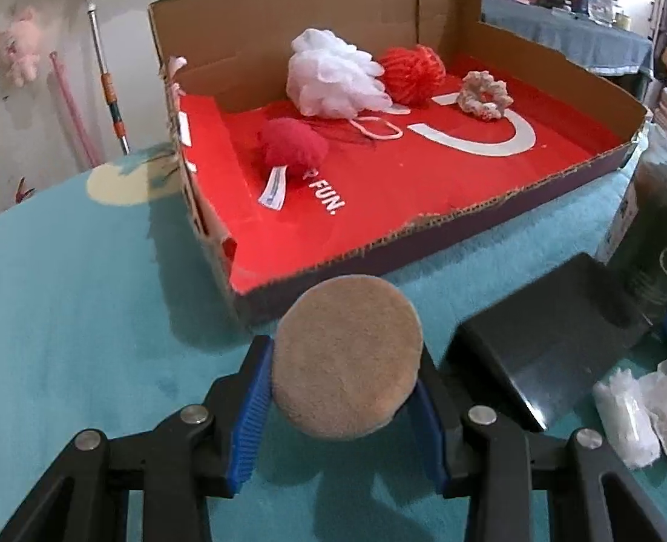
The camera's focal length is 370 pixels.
Q: How much distance separates the camera from the black slab?
A: Around 92 mm.
Q: What depth does the camera see the cardboard box @ (x=397, y=249) at?
A: Roughly 172 mm from the viewpoint.
Q: Locate the beige scrunchie and estimate the distance from the camera (millimeters).
A: (x=485, y=92), 306 mm
